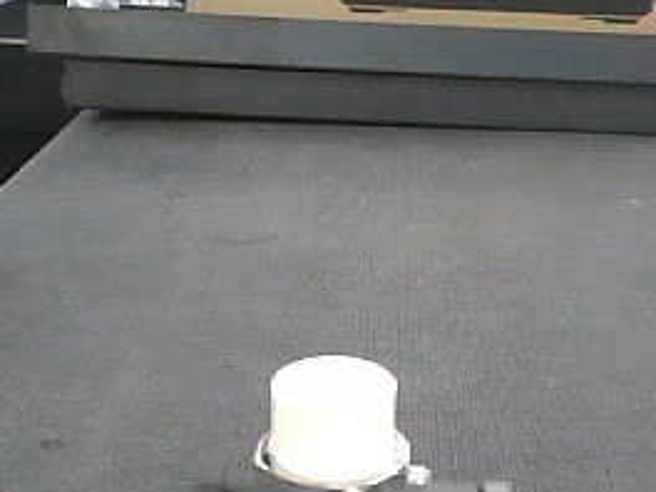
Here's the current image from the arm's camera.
Work out how far the spot at pixel [229, 200] is from the camera's viewpoint. Roughly is fine. Spell it out.
Answer:
Seventy-five centimetres
The spot at pixel [503, 172]: more than 60 centimetres from the lens or not?
Answer:
Yes
Could you check which is nearer to the camera, the spot at pixel [607, 209] or the spot at pixel [26, 314]?
Answer:
The spot at pixel [26, 314]
